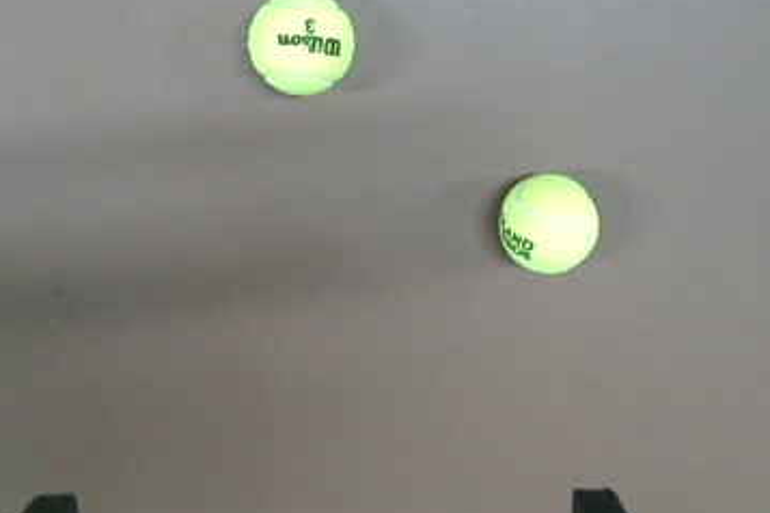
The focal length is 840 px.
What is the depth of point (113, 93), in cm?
59.0
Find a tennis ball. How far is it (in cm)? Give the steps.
Location: (303, 31)
Edge pixels: (264, 5), (337, 78)
Size in pixels = √((337 − 264)² + (78 − 5)²) = 103 px
Real size ≈ 6.5 cm
Depth = focal length × real size ÷ size in pixels = 840 × 6.5 ÷ 103 = 53.0 cm
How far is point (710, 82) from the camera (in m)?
0.59
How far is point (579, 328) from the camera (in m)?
0.63
